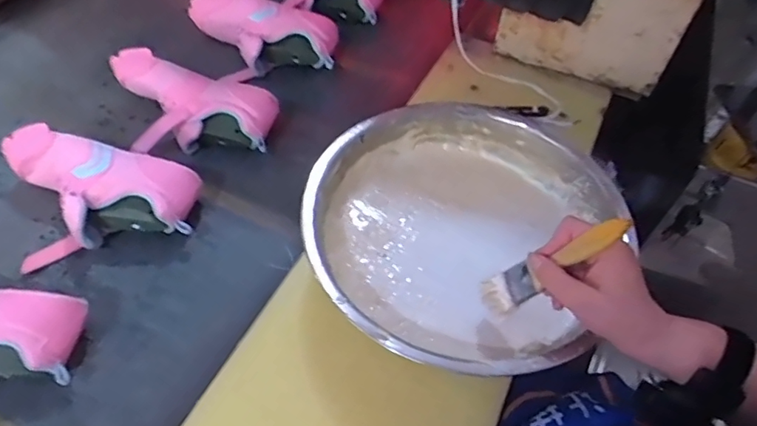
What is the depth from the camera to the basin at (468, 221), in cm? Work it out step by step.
Edges: (300, 215), (628, 215)
Physical size across the view ≈ 36.0 cm
Size in the image = 628 − 300 = 328 px
Focal length ≈ 530 px
Distance = focal length × physical size / size in the image = 530 × 36.0 / 328 = 58.2 cm
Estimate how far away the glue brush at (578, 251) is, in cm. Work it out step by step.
Edges: (484, 304), (630, 221)
Physical size across the view ≈ 14.8 cm
Size in the image = √((630 − 484)² + (304 − 221)²) = 168 px
Distance = focal length × physical size / size in the image = 530 × 14.8 / 168 = 46.7 cm
